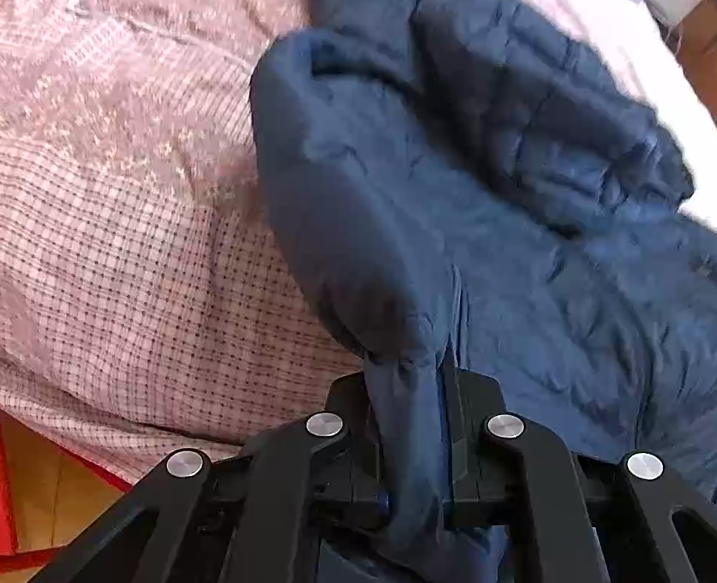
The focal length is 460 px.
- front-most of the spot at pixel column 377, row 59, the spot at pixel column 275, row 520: The spot at pixel column 275, row 520
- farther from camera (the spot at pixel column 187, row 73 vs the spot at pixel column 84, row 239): The spot at pixel column 187, row 73
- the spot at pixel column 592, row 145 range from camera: 30.6 cm
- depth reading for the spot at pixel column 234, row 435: 24.9 cm
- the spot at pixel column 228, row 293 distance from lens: 25.8 cm
